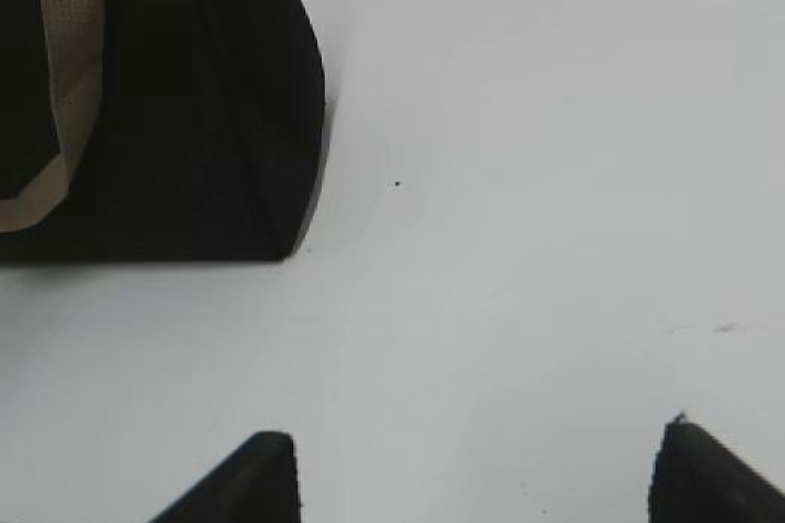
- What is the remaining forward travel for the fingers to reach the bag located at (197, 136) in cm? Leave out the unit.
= 27.5
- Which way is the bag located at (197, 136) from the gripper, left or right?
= left
